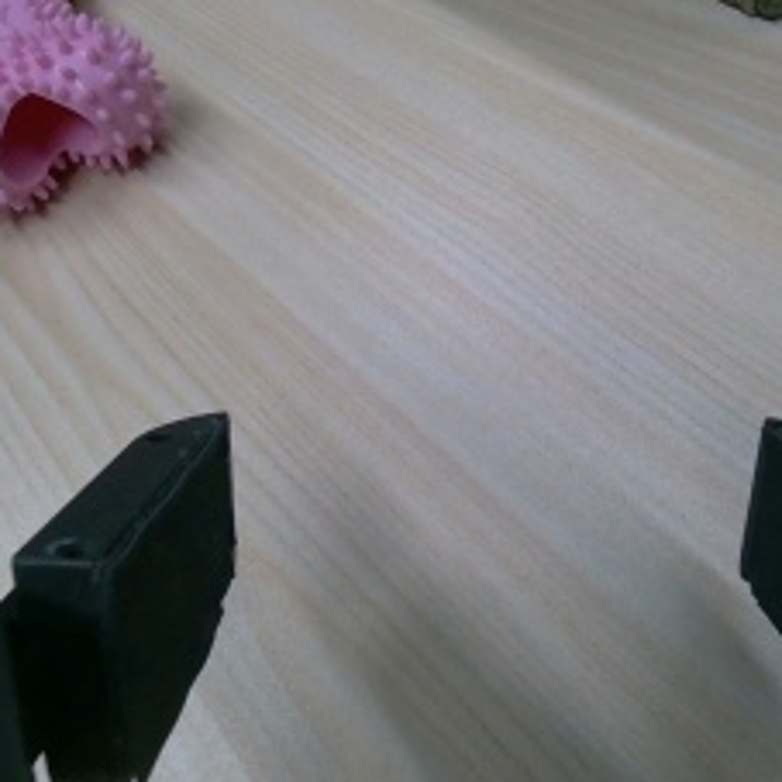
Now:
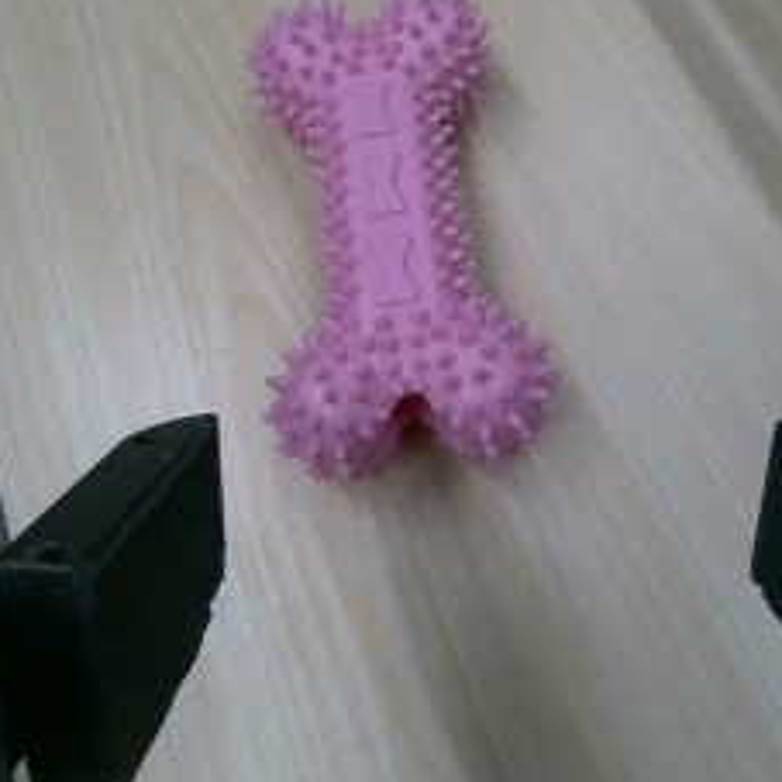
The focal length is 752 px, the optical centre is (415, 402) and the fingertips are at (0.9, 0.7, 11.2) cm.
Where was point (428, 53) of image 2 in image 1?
out of view
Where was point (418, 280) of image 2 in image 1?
[13, 22]
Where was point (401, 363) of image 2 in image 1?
[6, 73]
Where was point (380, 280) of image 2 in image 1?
out of view
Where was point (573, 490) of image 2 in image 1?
[222, 171]
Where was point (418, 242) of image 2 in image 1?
[12, 4]
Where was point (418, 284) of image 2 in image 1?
[14, 24]
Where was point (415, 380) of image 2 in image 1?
[22, 80]
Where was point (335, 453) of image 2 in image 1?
out of view
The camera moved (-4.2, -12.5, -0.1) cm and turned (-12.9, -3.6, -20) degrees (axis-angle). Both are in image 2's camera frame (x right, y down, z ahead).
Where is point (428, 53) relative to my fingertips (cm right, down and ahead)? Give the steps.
Match in image 1: out of view, so can't triangulate
Depth: about 17.2 cm
Right of the camera = (x - centre x) * depth / focal length = (428 - 415) * 17.2 / 752 = 0.3 cm
Down from the camera = (y - centre y) * depth / focal length = (53 - 402) * 17.2 / 752 = -8.0 cm
From the fingertips = (right, down, depth) - fingertips = (0.3, -8.0, 17.2) - (0.9, 0.7, 11.2) = (-0.6, -8.7, 6.0) cm
Would closing now pinch that exact spot? no
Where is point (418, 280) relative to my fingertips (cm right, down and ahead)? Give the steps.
Match in image 1: (13, 22)
Lens distortion: small
Corrected for the turn = (13, 22) rotated by (12.9, 3.6, 20) degrees = (213, -338)
Shift in y = -338 - 280 = -618 px
Pixels from centre = -338 - 402 = -740 px
Depth = (focal length * move down - pixels from centre * move ahead) / shift = (752 * (-12.5) - (-740) * (-0.1)) / (-618) = (-9400 - 74) / (-618) = -9474 / (-618) = 15.3 cm
Right of the camera = (x - centre x) * depth / focal length = (418 - 415) * 15.3 / 752 = 0.1 cm
Down from the camera = (y - centre y) * depth / focal length = (280 - 402) * 15.3 / 752 = -2.5 cm
From the fingertips = (right, down, depth) - fingertips = (0.1, -2.5, 15.3) - (0.9, 0.7, 11.2) = (-0.8, -3.2, 4.1) cm
Would closing now pinch that exact spot? no
